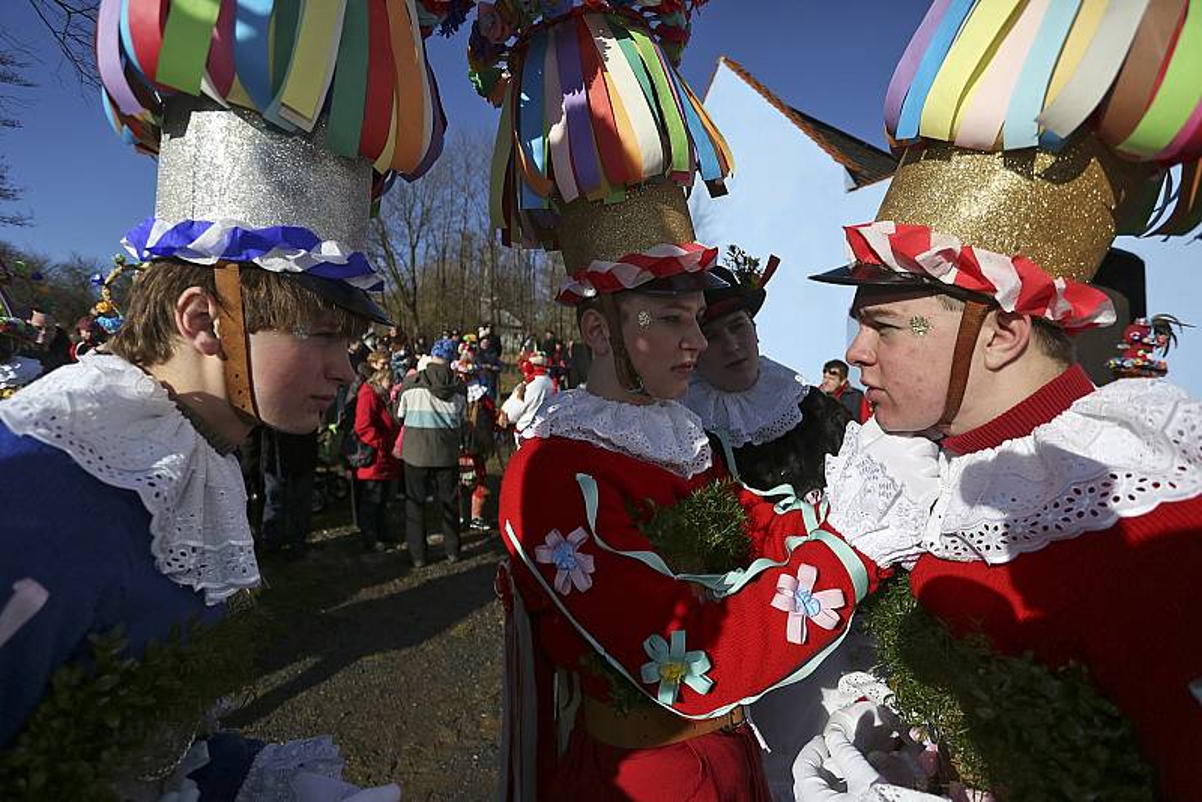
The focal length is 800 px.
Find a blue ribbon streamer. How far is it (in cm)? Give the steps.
Location: (245, 245)
Endpoints: (128, 233), (368, 263)
Apparent span = √((368 − 128)² + (263 − 233)²) = 242 px
True span ≈ 24.6 cm
Distance = focal length × true span ÷ apparent span = 800 × 24.6 ÷ 242 = 81.3 cm
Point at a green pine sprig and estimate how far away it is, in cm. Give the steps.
Location: (697, 530)
Endpoints: (634, 523), (747, 535)
Apparent span = √((747 − 634)² + (535 − 523)²) = 114 px
True span ≈ 14.9 cm
Distance = focal length × true span ÷ apparent span = 800 × 14.9 ÷ 114 = 104.6 cm
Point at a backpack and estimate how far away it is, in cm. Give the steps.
Location: (347, 431)
Endpoints: (347, 389), (358, 467)
Apparent span = √((358 − 347)² + (467 − 389)²) = 79 px
True span ≈ 34.3 cm
Distance = focal length × true span ÷ apparent span = 800 × 34.3 ÷ 79 = 347.3 cm
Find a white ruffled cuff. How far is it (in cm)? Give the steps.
Location: (872, 505)
Endpoints: (839, 449), (909, 563)
Apparent span = √((909 − 839)² + (563 − 449)²) = 134 px
True span ≈ 14.9 cm
Distance = focal length × true span ÷ apparent span = 800 × 14.9 ÷ 134 = 89.0 cm
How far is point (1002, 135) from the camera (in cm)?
78.7
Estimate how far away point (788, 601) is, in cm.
89.5
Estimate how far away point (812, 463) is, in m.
1.621
